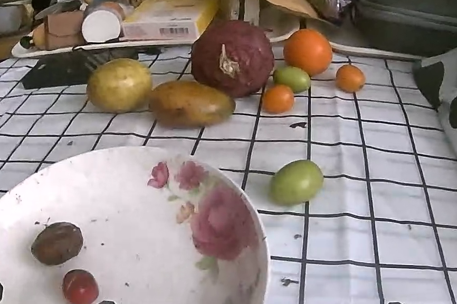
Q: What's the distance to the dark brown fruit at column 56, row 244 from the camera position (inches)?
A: 8.8 in
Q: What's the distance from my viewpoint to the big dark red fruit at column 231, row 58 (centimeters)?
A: 33.1 cm
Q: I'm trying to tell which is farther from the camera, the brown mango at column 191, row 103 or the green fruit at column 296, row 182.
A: the brown mango
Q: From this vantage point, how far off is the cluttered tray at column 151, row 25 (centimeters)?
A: 46.2 cm
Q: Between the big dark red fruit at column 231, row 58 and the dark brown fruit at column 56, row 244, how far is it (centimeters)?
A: 21.5 cm
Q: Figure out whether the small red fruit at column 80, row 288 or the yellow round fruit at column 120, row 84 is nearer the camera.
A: the small red fruit
